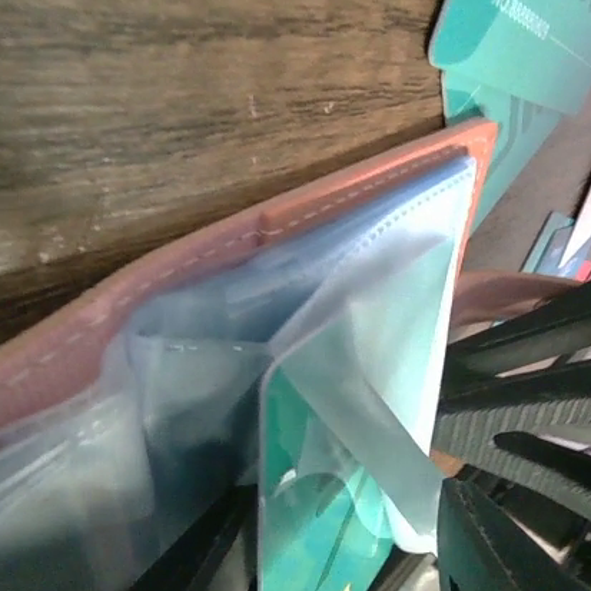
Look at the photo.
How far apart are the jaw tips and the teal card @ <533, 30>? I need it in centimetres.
9.3 cm from the fingertips.
